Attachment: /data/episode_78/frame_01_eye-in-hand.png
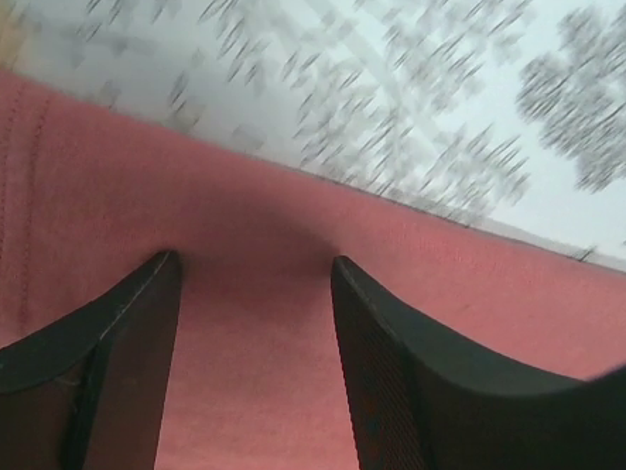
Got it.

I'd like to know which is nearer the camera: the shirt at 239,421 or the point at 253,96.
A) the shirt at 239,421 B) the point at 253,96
B)
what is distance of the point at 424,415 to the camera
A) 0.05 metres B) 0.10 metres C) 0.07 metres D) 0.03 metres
C)
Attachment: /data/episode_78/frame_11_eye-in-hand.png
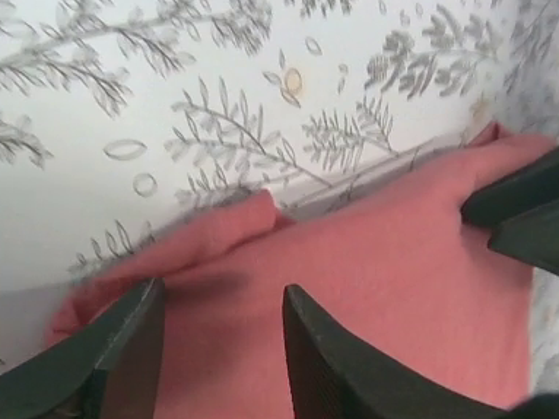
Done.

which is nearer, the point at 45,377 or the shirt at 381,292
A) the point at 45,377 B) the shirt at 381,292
A)
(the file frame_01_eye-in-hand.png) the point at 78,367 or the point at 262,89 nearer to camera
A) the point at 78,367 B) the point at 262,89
A)
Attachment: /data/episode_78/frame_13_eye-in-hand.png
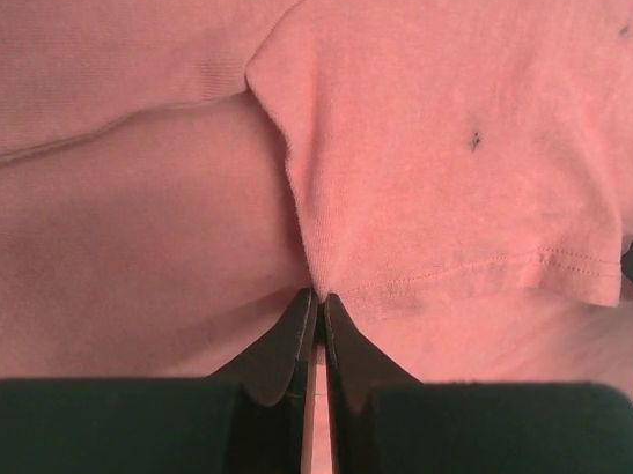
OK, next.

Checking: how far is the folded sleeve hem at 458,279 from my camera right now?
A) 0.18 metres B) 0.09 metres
A)
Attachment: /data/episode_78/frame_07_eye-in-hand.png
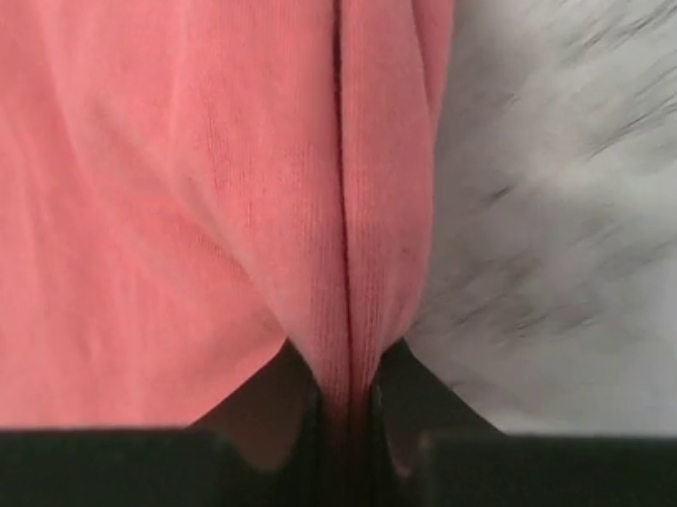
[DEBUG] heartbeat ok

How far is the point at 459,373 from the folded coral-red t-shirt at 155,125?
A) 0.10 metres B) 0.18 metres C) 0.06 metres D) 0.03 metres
A)
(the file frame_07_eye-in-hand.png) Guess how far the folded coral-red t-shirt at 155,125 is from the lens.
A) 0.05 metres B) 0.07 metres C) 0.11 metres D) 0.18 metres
D)
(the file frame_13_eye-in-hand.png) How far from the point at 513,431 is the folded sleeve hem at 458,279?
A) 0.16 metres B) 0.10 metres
A)
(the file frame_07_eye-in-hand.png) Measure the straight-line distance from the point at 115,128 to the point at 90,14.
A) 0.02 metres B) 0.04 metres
B)
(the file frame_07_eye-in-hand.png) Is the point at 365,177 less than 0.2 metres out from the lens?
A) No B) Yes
B)
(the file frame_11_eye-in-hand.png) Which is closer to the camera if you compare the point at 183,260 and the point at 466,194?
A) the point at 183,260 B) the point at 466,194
A)
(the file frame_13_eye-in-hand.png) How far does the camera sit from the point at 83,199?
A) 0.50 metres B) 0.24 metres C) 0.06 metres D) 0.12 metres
D)
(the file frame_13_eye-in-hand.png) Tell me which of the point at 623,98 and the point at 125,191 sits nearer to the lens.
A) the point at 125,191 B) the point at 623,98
A)
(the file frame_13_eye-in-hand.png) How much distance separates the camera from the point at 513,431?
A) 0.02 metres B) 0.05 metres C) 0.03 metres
C)
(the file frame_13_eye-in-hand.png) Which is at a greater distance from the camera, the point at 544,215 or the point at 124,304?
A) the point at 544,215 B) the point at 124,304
A)
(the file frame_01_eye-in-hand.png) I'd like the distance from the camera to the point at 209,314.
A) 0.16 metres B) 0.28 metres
A)
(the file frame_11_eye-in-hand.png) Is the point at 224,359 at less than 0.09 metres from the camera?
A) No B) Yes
A)
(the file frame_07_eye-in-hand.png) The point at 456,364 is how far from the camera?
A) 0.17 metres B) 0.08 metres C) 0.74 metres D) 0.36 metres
A)
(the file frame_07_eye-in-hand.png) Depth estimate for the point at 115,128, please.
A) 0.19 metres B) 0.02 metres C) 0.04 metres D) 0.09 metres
A)
